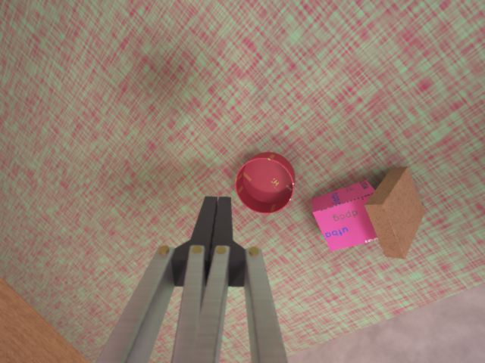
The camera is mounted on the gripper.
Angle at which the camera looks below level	66 deg
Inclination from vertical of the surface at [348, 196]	1 deg
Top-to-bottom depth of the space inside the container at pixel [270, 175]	2.8 cm
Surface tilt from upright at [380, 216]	57 deg
